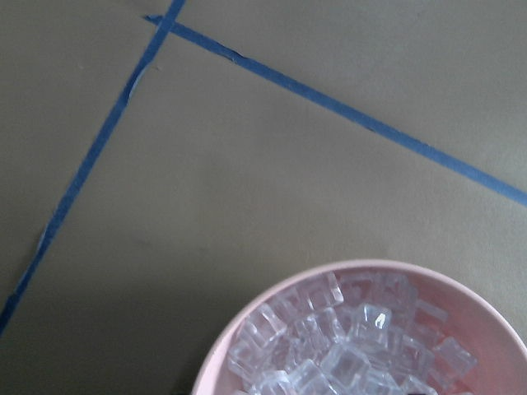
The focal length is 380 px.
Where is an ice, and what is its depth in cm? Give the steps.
Location: (344, 365)
Opposite edges: (328, 354), (361, 377)
Apparent size = √((361 - 328)² + (377 - 354)²) = 40 px
Real size ≈ 2.5 cm
Distance from the camera = focal length · real size / apparent size = 380 · 2.5 / 40 = 23.8 cm
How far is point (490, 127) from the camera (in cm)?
31.9
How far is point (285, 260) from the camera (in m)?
0.311
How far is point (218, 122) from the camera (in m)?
0.316
